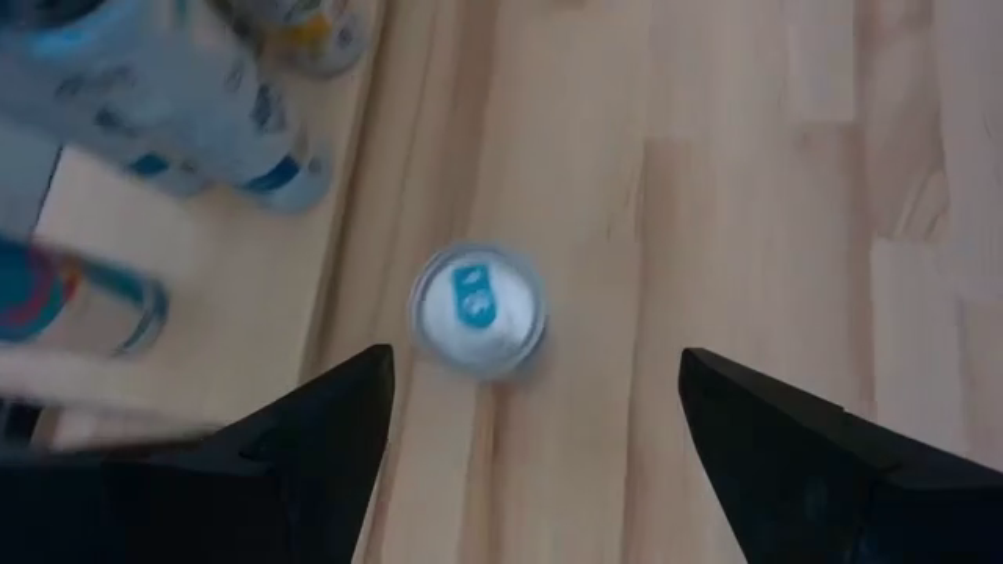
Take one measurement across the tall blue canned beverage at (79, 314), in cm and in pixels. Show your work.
Physical span ~ 4.8 cm
Endpoints: (75, 351), (86, 258)
Span in the image = sqrt((86 - 75)**2 + (351 - 258)**2) = 94 px
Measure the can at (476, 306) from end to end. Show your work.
Physical span ~ 5.3 cm
Endpoints: (418, 277), (541, 339)
Span in the image = sqrt((541 - 418)**2 + (339 - 277)**2) = 138 px
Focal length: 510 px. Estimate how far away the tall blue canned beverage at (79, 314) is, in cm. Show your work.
Depth = focal length * physical span / span in the image = 510 * 4.8 / 94 = 26.0 cm
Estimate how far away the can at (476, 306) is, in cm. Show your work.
Depth = focal length * physical span / span in the image = 510 * 5.3 / 138 = 19.6 cm
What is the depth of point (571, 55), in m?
0.361
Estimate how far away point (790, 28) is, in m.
0.349
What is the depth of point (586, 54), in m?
0.360
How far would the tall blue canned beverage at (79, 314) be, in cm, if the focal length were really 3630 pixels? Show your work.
Depth = focal length * physical span / span in the image = 3630 * 4.8 / 94 = 185.4 cm
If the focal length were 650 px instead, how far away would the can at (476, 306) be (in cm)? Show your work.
Depth = focal length * physical span / span in the image = 650 * 5.3 / 138 = 25.0 cm
